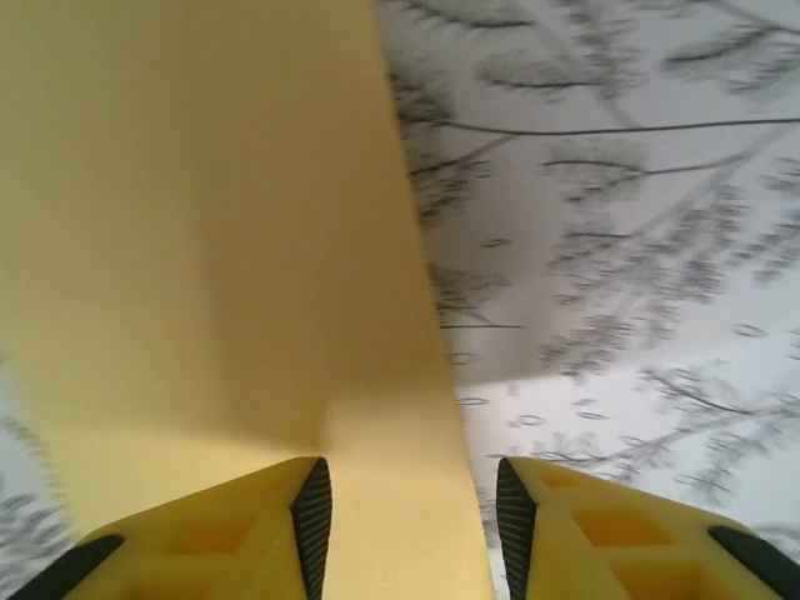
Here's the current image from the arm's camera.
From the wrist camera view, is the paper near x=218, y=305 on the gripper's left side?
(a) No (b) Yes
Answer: b
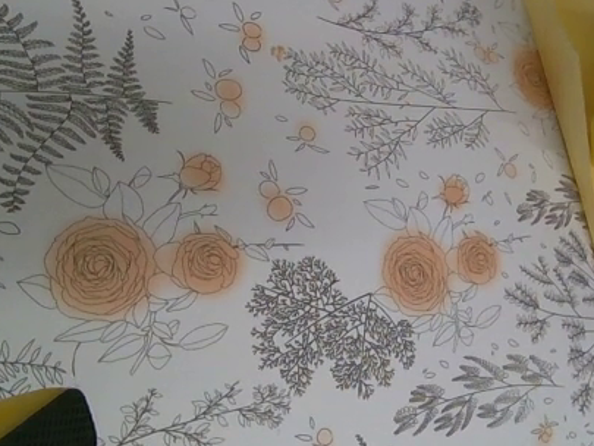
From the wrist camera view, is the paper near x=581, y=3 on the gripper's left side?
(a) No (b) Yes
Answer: a
